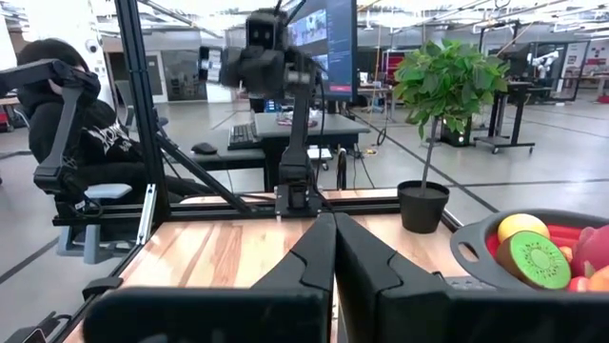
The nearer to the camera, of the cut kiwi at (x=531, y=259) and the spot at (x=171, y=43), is the cut kiwi at (x=531, y=259).
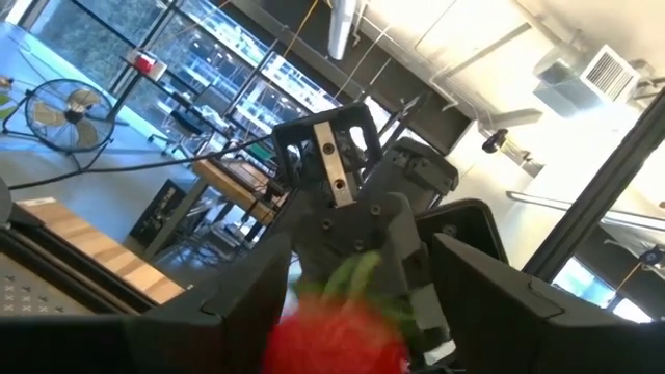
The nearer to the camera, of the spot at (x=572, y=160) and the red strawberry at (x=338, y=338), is the red strawberry at (x=338, y=338).
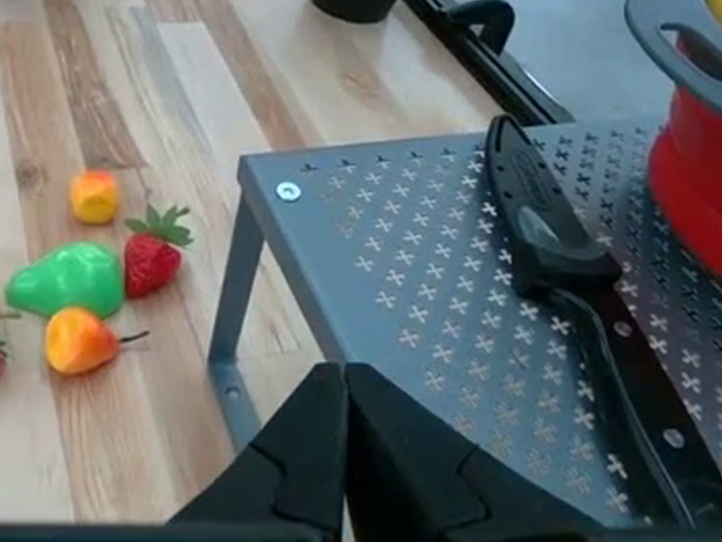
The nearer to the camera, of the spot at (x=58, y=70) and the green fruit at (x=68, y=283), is the green fruit at (x=68, y=283).
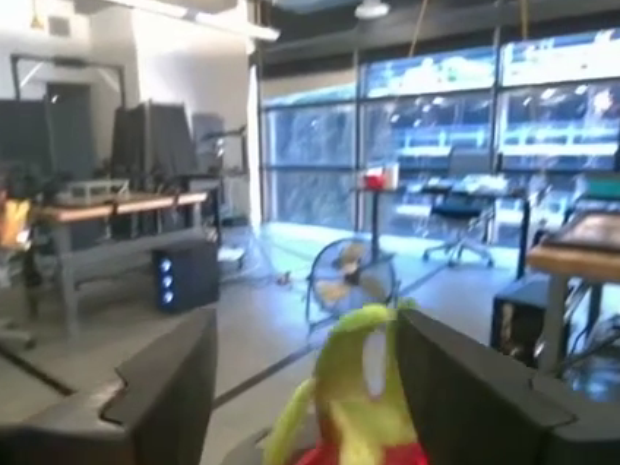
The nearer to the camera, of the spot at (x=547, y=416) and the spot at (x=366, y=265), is the spot at (x=547, y=416).
